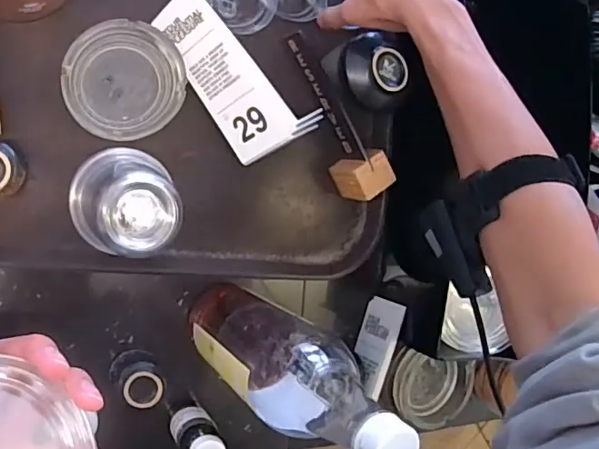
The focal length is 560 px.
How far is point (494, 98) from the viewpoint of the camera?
0.363 metres

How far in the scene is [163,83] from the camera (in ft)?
1.589

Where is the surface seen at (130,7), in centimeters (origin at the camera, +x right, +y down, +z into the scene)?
(-14.3, -20.1, 46.8)

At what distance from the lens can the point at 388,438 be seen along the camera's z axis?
0.274 metres

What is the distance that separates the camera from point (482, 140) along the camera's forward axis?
14.11 inches

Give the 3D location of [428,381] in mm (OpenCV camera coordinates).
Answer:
(170, 193, 684)

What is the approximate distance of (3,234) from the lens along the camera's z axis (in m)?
0.446

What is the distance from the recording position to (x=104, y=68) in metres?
0.469

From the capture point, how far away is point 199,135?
516mm

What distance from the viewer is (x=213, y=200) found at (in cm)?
54.0

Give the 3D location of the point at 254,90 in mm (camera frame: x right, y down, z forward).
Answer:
(-36, -115, 474)

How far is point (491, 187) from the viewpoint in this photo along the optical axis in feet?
1.115
